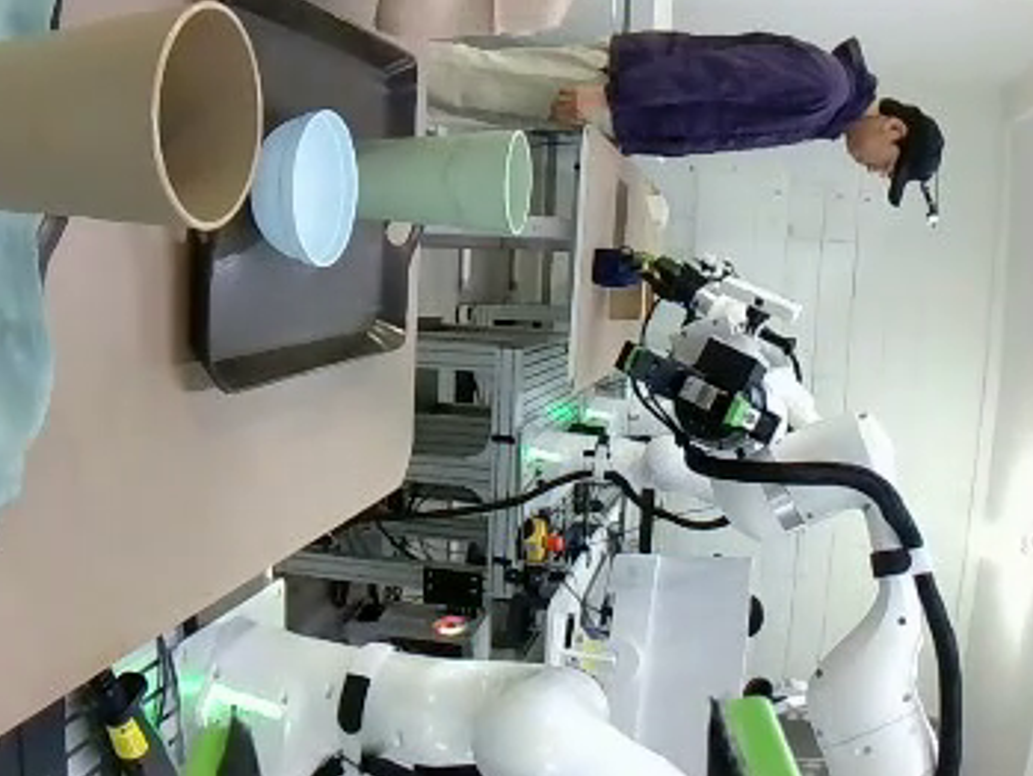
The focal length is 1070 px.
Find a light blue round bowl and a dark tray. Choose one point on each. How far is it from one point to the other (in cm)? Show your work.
Light blue round bowl: pixel (309, 161), depth ≈ 72.4 cm
Dark tray: pixel (270, 318), depth ≈ 80.6 cm
Gap in the image plane ≈ 11.4 cm
Depth gap = 80.6 − 72.4 = 8.2 cm
Distance = √(gap in the image plane² + depth gap²) = √(11.4² + 8.2²) = 14.0 cm
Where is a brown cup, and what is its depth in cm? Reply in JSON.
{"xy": [125, 122], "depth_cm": 34.6}
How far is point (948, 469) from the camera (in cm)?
547.0
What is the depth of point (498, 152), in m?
0.842
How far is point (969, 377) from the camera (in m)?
5.397
